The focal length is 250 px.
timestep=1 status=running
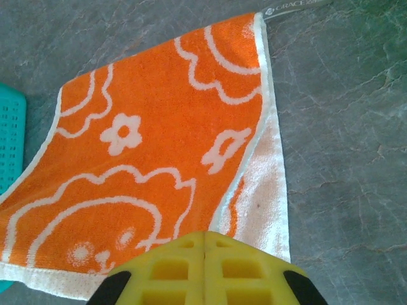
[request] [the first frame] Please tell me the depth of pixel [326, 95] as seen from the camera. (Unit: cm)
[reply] around 20.0 cm
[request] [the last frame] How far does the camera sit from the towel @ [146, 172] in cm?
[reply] around 23.7 cm
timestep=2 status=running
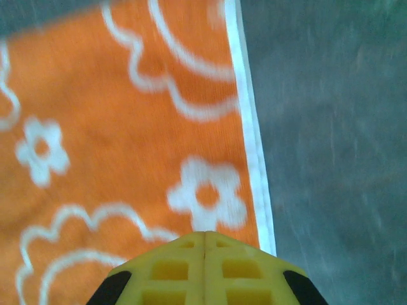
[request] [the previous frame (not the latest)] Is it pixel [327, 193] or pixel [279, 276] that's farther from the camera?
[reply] pixel [327, 193]
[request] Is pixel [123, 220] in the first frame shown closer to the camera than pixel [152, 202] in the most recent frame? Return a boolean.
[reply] false
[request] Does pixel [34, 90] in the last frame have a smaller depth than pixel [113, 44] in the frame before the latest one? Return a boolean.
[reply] true
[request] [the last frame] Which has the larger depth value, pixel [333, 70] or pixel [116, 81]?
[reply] pixel [116, 81]
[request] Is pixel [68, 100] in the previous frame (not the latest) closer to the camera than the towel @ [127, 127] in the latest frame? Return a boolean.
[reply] false
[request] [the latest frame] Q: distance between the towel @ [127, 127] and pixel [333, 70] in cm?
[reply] around 13.3 cm
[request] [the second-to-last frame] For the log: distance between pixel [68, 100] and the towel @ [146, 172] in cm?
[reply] around 14.2 cm
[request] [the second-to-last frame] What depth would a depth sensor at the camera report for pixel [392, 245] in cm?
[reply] around 17.7 cm
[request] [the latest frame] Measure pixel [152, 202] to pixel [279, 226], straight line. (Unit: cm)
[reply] around 8.3 cm
